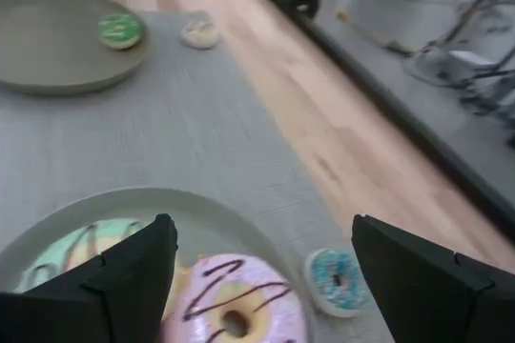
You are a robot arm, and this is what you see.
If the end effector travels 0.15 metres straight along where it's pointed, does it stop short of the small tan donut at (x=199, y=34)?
yes
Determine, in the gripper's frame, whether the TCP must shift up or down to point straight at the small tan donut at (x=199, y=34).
up
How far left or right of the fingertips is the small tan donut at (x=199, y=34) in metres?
left by 0.059
